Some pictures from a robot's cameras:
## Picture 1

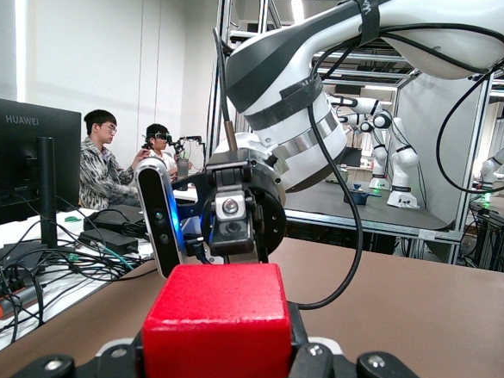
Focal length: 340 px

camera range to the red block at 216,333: 10.6 cm
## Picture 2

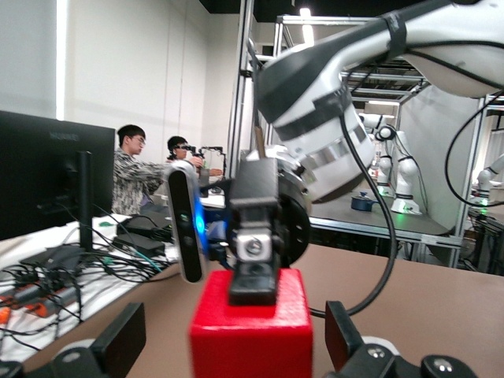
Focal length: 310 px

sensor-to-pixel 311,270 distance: 104.9 cm
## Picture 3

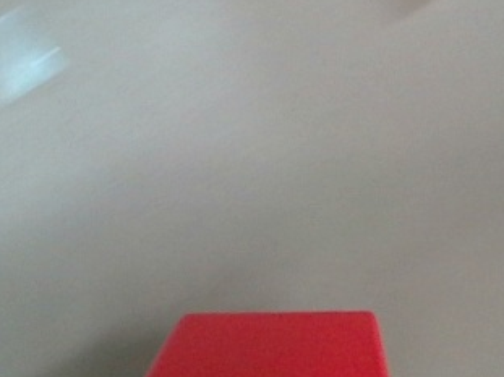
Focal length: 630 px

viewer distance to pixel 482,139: 31.5 cm
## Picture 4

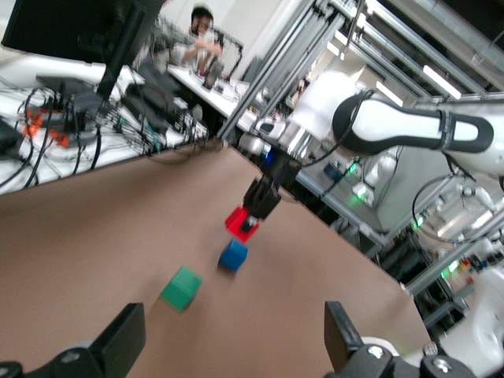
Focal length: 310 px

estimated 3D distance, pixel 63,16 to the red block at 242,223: 67.5 cm
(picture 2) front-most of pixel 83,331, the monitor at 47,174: pixel 83,331
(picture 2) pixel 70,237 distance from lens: 112.0 cm
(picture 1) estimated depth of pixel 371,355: 11.0 cm
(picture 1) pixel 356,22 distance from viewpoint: 36.7 cm
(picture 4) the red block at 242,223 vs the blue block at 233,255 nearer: the red block
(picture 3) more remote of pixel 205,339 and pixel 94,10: pixel 94,10
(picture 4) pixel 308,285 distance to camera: 93.5 cm
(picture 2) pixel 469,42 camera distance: 36.2 cm
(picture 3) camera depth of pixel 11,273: 25.5 cm
